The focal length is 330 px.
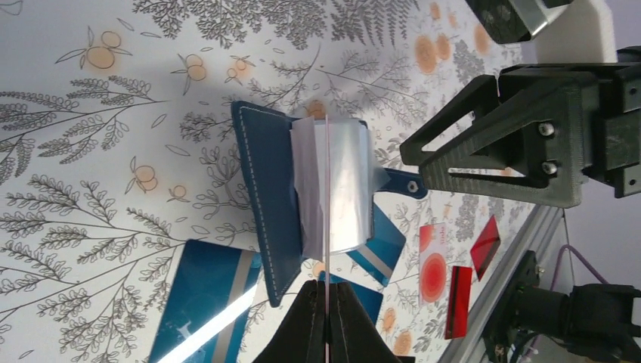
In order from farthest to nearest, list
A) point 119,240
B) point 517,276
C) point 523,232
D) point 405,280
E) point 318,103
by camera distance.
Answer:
point 523,232 → point 517,276 → point 405,280 → point 318,103 → point 119,240

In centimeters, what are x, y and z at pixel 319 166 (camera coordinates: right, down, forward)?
(-0.2, -0.9, 21.2)

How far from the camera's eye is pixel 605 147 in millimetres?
153

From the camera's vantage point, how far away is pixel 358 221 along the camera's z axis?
0.24m

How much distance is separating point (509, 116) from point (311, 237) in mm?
134

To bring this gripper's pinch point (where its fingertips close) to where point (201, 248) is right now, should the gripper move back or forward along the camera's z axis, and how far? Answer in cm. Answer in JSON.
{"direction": "forward", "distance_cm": 9.8}

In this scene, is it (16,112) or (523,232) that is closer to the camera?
(16,112)

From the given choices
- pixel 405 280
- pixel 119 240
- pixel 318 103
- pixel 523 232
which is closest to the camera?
pixel 119 240

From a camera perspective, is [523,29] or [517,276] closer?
[523,29]

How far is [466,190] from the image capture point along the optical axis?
0.18 metres

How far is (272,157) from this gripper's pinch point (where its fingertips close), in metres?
0.11

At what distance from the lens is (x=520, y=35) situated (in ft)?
0.58

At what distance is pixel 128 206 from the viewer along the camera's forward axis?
168mm

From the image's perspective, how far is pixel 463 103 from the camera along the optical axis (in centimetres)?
21.4

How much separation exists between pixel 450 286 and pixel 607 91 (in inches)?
11.41

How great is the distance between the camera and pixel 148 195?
0.571 ft

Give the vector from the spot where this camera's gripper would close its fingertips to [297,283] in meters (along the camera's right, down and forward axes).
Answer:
(-0.020, 0.040, 0.143)

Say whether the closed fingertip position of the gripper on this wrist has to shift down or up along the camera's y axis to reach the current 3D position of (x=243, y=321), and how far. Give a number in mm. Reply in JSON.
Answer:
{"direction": "down", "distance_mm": 57}

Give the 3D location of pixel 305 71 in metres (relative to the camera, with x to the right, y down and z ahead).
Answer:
(-0.013, -0.081, 0.243)

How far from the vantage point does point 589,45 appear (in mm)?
164

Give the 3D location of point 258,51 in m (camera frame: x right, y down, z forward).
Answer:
(-0.042, -0.086, 0.217)

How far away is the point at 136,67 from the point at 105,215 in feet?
0.26

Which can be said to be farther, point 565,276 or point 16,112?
point 565,276

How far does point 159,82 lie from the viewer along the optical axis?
7.00 inches

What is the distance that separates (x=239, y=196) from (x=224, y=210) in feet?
0.04

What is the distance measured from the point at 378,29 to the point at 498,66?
10.82 inches

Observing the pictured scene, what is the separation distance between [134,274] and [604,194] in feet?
2.59
